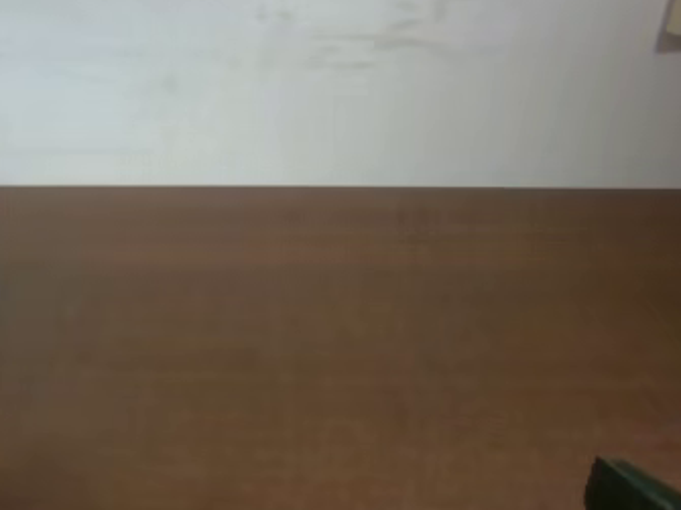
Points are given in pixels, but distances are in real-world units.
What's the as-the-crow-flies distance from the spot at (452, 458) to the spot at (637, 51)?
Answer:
16.4 inches
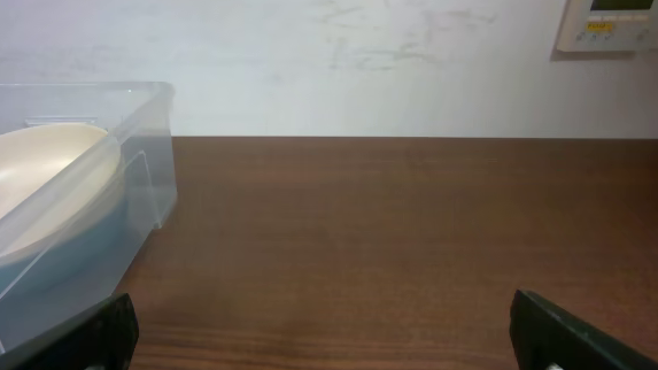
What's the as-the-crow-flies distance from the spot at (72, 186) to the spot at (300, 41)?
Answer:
15.8 inches
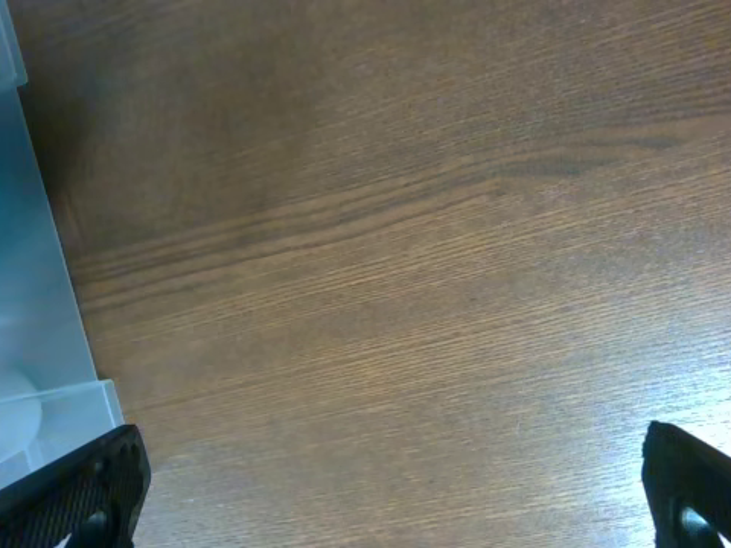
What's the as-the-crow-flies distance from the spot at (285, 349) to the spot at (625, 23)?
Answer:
10.7 inches
